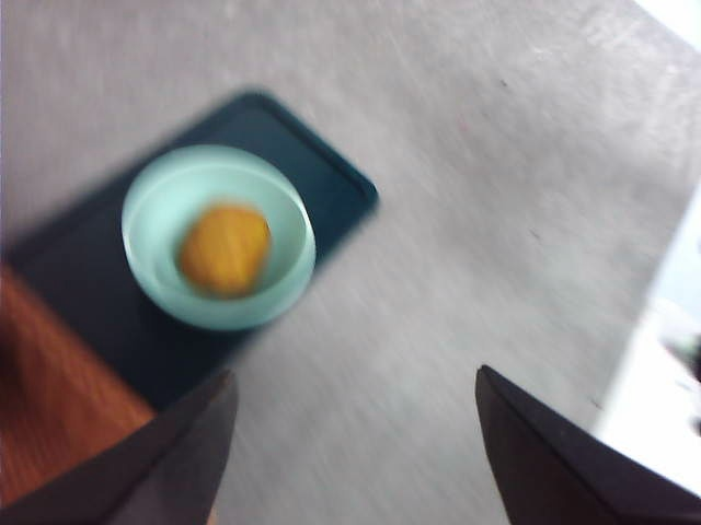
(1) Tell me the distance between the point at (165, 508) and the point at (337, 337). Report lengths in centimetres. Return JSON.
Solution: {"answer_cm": 30.3}
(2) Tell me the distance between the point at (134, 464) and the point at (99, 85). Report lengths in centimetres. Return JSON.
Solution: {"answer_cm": 43.4}
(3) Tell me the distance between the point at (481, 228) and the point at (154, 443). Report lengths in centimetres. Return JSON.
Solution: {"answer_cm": 42.5}
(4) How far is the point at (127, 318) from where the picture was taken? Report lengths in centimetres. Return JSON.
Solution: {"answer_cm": 34.8}
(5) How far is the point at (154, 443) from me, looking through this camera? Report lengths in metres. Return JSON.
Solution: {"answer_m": 0.087}
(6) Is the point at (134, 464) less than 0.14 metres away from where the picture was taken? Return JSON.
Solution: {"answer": true}
